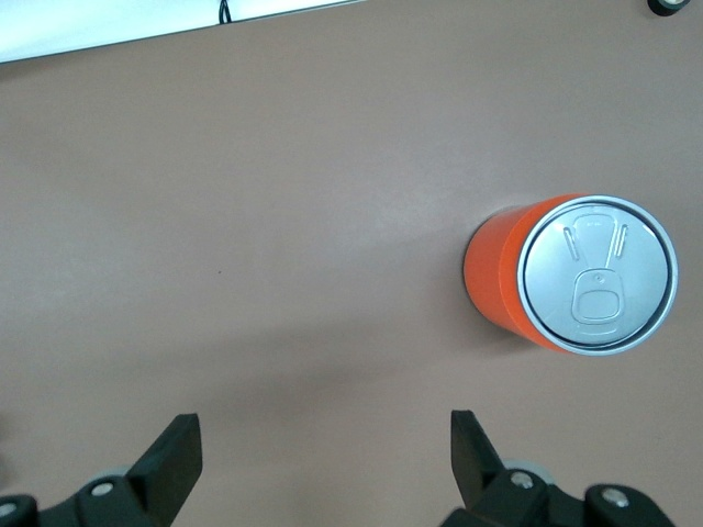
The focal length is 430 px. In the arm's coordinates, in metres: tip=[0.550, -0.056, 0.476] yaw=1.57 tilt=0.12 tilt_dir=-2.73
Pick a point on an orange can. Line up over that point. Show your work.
Orange can: pixel (575, 271)
Spot straight below the gripper: (359, 302)
Gap right in the image ≈ 0.227 m
Gap up in the image ≈ 0.049 m
Image right, in the arm's axes = (cos(yaw), sin(yaw)) = (cos(1.57), sin(1.57)) = (0.001, 1.000)
Image up, in the arm's axes = (-sin(yaw), cos(yaw)) = (-1.000, 0.001)
Move = gap right × image right + gap up × image up = 0.227 × (0.001, 1.000) + 0.049 × (-1.000, 0.001) = (-0.049, 0.227) m
Target = tip + move = (0.550, -0.056) + (-0.049, 0.227) = (0.501, 0.171) m
Length of the move = √((-0.049)² + 0.227²) = 0.232 m
Lined up to begin with (within 0.02 m)? 0.232 ≥ 0.02, so no
